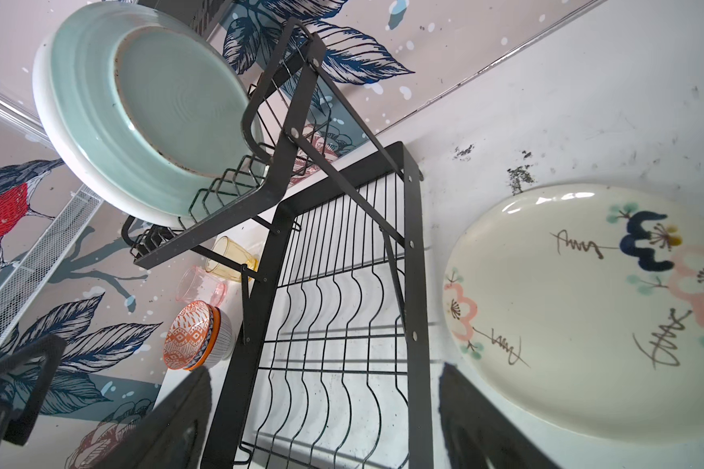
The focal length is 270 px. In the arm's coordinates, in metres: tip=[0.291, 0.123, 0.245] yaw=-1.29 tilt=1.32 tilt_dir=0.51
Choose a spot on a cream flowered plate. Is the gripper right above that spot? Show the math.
Cream flowered plate: pixel (579, 273)
Spot straight below the gripper: (507, 445)
Error right in the image ≈ 0.106 m
Error up in the image ≈ 0.106 m
Image right, in the arm's axes = (cos(yaw), sin(yaw)) = (cos(-1.29), sin(-1.29)) = (0.277, -0.961)
Image up, in the arm's axes = (-sin(yaw), cos(yaw)) = (0.961, 0.277)
Move = error right × image right + error up × image up = 0.106 × (0.277, -0.961) + 0.106 × (0.961, 0.277) = (0.131, -0.073) m
Goal = tip + move = (0.291, 0.123) + (0.131, -0.073) = (0.422, 0.050) m
Distance to move = √(0.131² + (-0.073)²) = 0.150 m
Lined up (within 0.02 m)? 0.150 ≥ 0.02, so no
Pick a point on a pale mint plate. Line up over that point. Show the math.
Pale mint plate: pixel (141, 99)
Spot straight below the gripper: (507, 445)
Error right in the image ≈ -0.105 m
Error up in the image ≈ 0.193 m
Image right, in the arm's axes = (cos(yaw), sin(yaw)) = (cos(-1.29), sin(-1.29)) = (0.277, -0.961)
Image up, in the arm's axes = (-sin(yaw), cos(yaw)) = (0.961, 0.277)
Move = error right × image right + error up × image up = -0.105 × (0.277, -0.961) + 0.193 × (0.961, 0.277) = (0.156, 0.154) m
Goal = tip + move = (0.291, 0.123) + (0.156, 0.154) = (0.447, 0.277) m
Distance to move = √(0.156² + 0.154²) = 0.219 m
Lined up to begin with (within 0.02 m)? 0.219 ≥ 0.02, so no
